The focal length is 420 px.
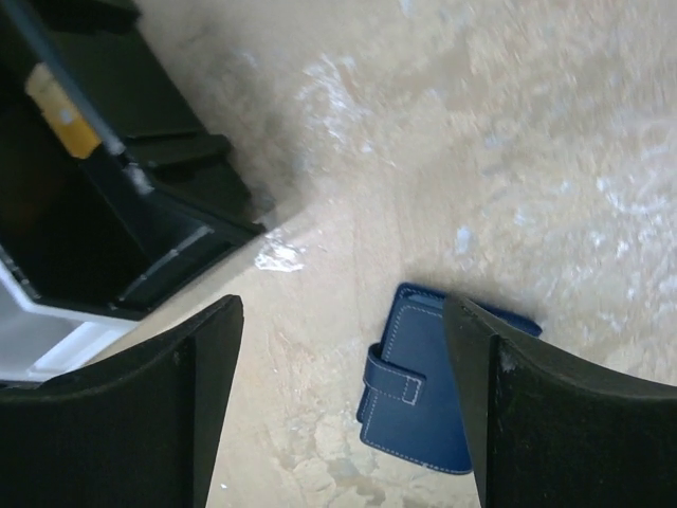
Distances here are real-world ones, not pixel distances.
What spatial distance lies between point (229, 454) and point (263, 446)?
4.0 centimetres

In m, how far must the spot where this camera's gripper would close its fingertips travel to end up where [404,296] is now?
0.08

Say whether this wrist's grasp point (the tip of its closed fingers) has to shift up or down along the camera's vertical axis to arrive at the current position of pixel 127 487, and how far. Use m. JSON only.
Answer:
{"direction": "down", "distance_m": 0.025}

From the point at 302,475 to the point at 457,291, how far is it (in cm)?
19.9

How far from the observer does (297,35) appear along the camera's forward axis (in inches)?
8.31

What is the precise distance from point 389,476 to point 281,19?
0.29 metres

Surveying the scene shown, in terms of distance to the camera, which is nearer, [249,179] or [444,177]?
[444,177]

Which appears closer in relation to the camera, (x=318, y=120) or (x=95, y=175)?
(x=318, y=120)

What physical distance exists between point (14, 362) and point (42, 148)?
0.16 m

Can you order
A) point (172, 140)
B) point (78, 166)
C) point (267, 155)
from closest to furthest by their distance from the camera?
point (172, 140)
point (267, 155)
point (78, 166)

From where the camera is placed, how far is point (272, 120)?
231 millimetres

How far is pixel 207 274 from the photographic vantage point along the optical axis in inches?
11.09

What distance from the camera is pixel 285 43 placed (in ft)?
0.70

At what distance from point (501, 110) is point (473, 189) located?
39mm

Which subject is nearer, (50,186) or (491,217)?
(491,217)

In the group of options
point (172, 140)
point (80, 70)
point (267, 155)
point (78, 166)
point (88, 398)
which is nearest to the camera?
point (88, 398)

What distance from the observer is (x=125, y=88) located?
19.6 centimetres

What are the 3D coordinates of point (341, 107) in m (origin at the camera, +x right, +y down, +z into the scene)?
(-0.002, -0.079, 0.216)

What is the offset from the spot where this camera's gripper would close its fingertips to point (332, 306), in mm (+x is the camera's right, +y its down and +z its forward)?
(-7, 13, 108)

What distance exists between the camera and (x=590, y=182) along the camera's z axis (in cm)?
18.9

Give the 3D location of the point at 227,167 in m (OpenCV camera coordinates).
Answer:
(-0.068, -0.053, 0.238)

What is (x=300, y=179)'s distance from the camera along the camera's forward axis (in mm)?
236

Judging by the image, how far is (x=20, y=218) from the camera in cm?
23.8

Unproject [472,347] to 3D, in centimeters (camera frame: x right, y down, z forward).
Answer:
(3.5, 2.4, 11.5)

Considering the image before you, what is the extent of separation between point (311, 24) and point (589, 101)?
0.446 ft

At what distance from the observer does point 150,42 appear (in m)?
0.24

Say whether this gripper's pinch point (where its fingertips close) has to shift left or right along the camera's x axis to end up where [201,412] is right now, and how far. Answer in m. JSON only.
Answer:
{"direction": "left", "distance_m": 0.035}
